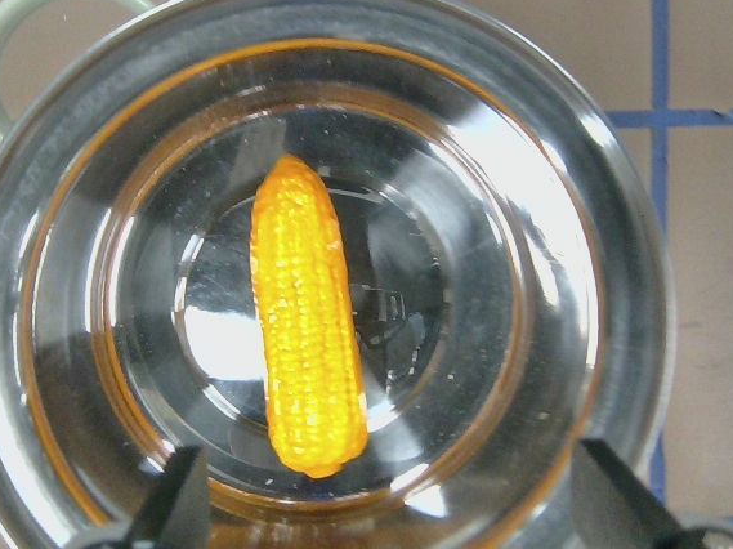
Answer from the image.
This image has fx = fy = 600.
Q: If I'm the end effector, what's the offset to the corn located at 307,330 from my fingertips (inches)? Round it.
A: 1 inch left / 0 inches up / 4 inches forward
